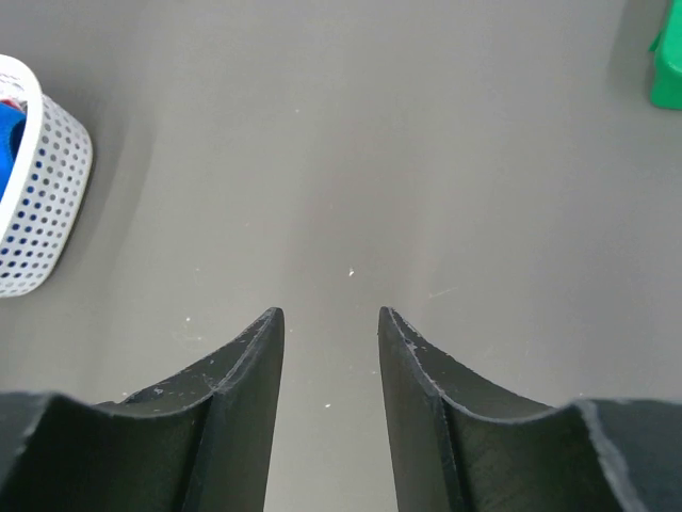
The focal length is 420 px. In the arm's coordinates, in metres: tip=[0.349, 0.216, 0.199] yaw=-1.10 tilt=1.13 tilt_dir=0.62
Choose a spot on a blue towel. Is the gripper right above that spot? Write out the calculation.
Blue towel: pixel (11, 146)
Spot straight below the gripper: (400, 339)
Gap right in the image ~ -0.315 m
Gap up in the image ~ 0.158 m
Image right, in the arm's axes = (cos(yaw), sin(yaw)) = (cos(-1.10), sin(-1.10)) = (0.454, -0.891)
Image up, in the arm's axes = (-sin(yaw), cos(yaw)) = (0.891, 0.454)
Move = gap right * image right + gap up * image up = -0.315 * (0.454, -0.891) + 0.158 * (0.891, 0.454) = (-0.002, 0.352) m
New position = tip + move = (0.349, 0.216) + (-0.002, 0.352) = (0.347, 0.568) m
Length of the move = sqrt((-0.002)**2 + 0.352**2) = 0.352 m
Lined up (within 0.02 m)? 0.352 >= 0.02, so no
